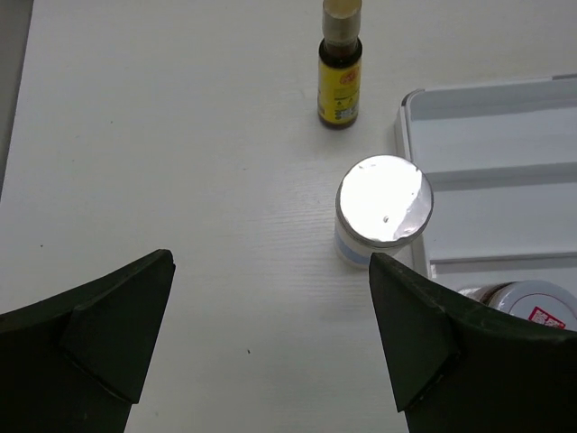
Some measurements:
What's the depth of the yellow label seen at (339, 85) in this frame? A rough figure will do. about 313 mm
side-to-side offset of the white stepped rectangular tray seen at (493, 146) from fingertips
A rough figure will do. right 219 mm
Is the target, the yellow label seen at (339, 85), left or right of where the fingers are? right
Measure the sideways offset of the silver lid seen at (385, 194) from the jaws. A rough figure will do. right 68 mm
